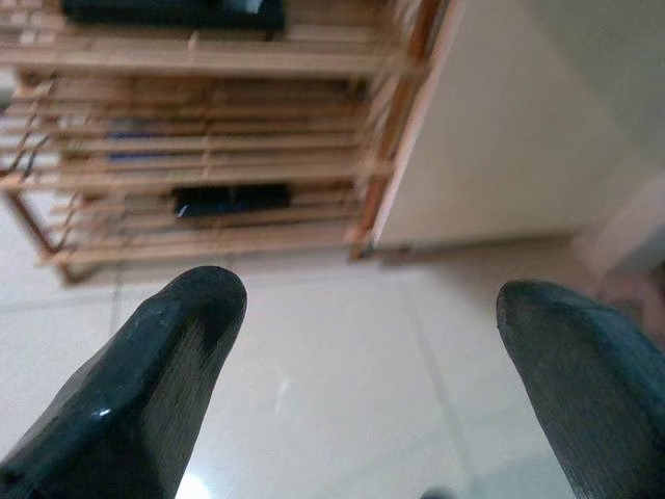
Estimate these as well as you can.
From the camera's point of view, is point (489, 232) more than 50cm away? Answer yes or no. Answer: yes
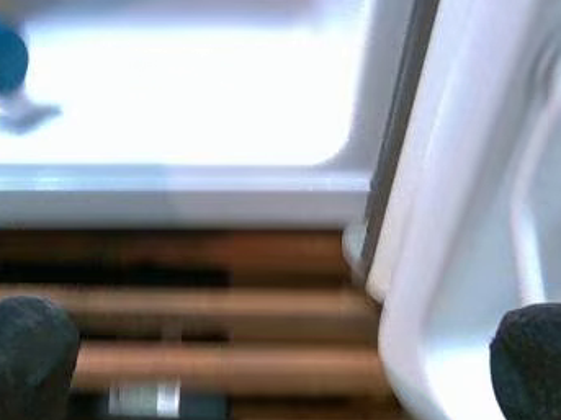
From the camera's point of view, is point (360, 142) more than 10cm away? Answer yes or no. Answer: yes
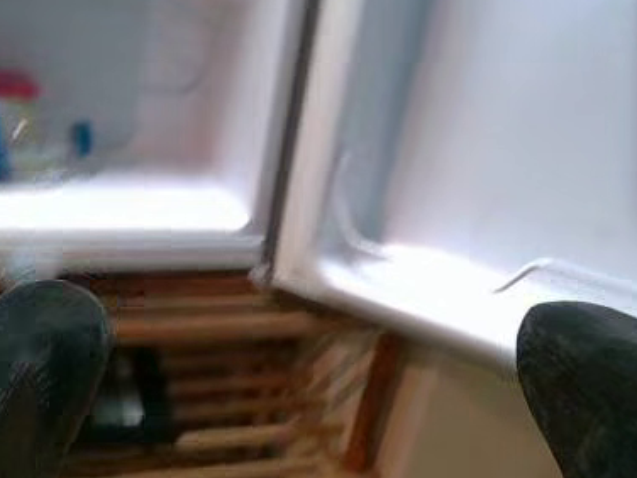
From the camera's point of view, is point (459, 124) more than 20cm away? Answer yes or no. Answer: yes
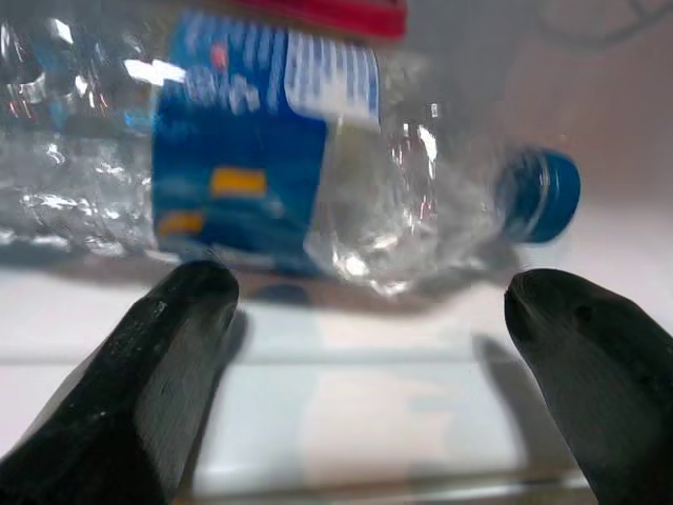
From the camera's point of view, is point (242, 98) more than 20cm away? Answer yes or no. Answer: no
